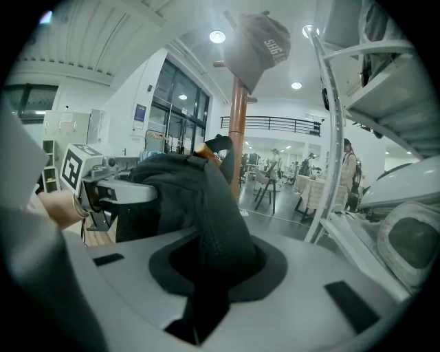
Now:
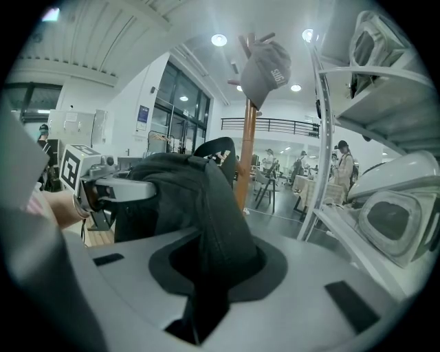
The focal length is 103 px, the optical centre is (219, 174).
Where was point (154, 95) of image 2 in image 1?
[151, 94]
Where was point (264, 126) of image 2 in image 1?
[264, 125]
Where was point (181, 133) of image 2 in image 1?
[180, 131]
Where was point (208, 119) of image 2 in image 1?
[207, 118]
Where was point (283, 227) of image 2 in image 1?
[284, 229]
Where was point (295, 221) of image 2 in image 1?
[296, 222]
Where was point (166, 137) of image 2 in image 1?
[164, 136]
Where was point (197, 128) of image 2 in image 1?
[196, 126]
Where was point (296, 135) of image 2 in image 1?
[297, 133]
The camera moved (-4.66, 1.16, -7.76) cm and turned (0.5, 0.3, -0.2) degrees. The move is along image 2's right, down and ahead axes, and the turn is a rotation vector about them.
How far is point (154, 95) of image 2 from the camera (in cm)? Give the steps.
In image 1: (151, 94)
Lens distortion: too large to triangulate
Estimated depth ≈ 234.4 cm
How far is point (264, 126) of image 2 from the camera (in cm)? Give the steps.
In image 1: (264, 125)
Lens distortion: too large to triangulate
Estimated depth ≈ 503.6 cm
